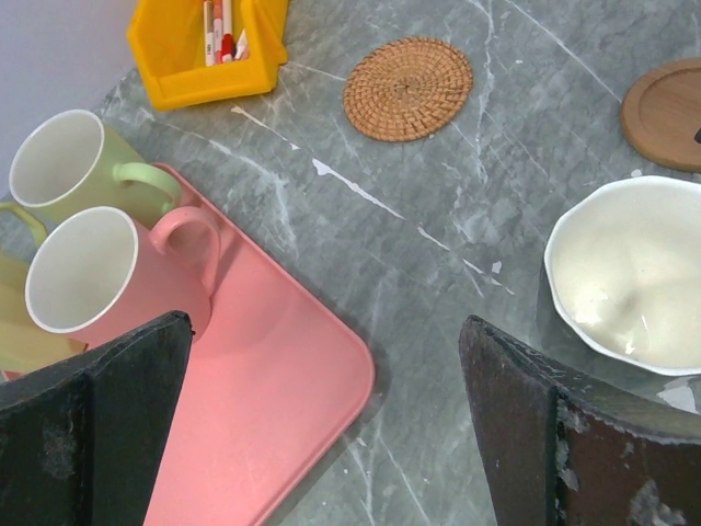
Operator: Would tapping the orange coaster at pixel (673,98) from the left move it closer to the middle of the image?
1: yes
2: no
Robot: 2
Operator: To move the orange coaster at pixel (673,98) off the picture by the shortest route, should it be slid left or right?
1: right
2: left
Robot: 1
